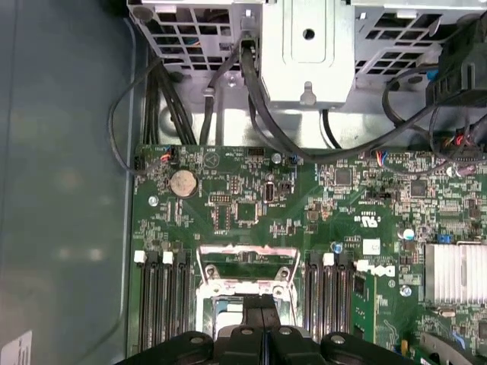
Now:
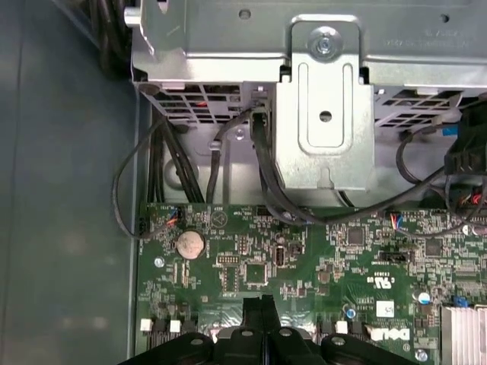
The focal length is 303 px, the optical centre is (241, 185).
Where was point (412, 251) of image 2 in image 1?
[397, 191]
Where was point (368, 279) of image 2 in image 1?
[355, 218]
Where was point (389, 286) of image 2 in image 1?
[375, 225]
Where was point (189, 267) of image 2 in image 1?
[182, 205]
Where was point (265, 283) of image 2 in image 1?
[256, 221]
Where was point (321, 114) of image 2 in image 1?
[304, 32]
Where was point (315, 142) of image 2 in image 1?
[299, 58]
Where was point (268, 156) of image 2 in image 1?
[256, 77]
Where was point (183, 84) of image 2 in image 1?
[174, 6]
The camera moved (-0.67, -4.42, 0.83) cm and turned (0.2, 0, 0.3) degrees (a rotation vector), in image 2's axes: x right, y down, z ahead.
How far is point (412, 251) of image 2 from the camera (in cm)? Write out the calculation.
Same point in image 1: (397, 191)
Lens distortion: small
Without the rotation = (397, 191) rotated by (-0.2, 0, -0.3) degrees = (397, 191)
Parallax in y = 191 - 251 = -60 px
Pixels from centre = 191 - 185 = 6 px
Depth = (focal length * move down - pixels from centre * move ahead) / parallax = (303 * (-4.42) - 6 * 0.83) / (-60) = (-1339.26 - 4.98) / (-60) = -1344.24 / (-60) = 22.4 cm
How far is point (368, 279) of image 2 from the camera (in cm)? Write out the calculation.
Same point in image 1: (355, 218)
Lens distortion: small
Without the rotation = (355, 218) rotated by (-0.2, 0, -0.3) degrees = (355, 218)
Parallax in y = 218 - 279 = -61 px
Pixels from centre = 218 - 185 = 33 px
Depth = (focal length * move down - pixels from centre * move ahead) / parallax = (303 * (-4.42) - 33 * 0.83) / (-61) = (-1339.26 - 27.39) / (-61) = -1366.65 / (-61) = 22.4 cm
